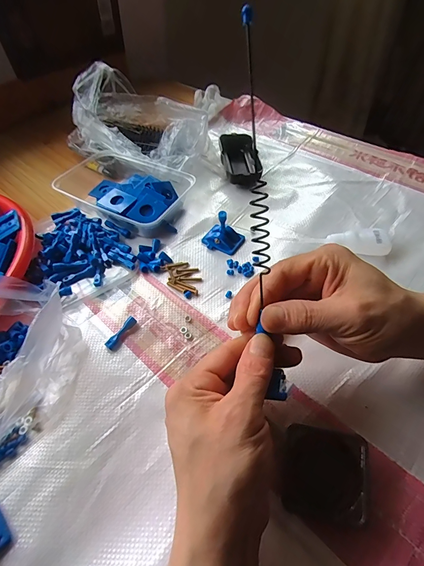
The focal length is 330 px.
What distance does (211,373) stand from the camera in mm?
217

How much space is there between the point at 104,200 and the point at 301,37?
3.843 ft

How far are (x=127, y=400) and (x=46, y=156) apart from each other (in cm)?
48.9

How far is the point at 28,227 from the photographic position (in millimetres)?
404

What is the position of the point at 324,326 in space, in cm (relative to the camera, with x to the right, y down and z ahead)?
(7.2, 2.8, 21.3)

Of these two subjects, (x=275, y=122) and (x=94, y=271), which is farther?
(x=275, y=122)

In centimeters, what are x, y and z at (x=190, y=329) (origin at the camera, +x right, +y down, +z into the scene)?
(-2.1, 4.6, 32.5)

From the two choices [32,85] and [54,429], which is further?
[32,85]

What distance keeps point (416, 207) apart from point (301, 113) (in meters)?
1.251

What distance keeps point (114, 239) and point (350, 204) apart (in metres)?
0.305

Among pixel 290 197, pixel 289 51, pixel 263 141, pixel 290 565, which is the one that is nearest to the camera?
pixel 290 565

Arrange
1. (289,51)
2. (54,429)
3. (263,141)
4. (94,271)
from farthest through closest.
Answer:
(289,51) → (263,141) → (94,271) → (54,429)

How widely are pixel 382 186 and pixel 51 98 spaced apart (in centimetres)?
67.0

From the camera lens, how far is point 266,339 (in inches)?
8.73

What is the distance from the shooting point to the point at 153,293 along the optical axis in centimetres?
36.0

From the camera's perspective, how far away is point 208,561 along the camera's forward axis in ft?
0.520

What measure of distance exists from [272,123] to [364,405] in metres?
0.496

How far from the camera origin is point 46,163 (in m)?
0.565

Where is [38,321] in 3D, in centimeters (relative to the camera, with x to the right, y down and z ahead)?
(-14.4, 3.2, 27.6)

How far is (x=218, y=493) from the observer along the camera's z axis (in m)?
0.167

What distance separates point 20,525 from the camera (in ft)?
0.770

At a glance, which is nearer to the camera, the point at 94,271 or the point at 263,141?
the point at 94,271

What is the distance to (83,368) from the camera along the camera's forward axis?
0.309 meters
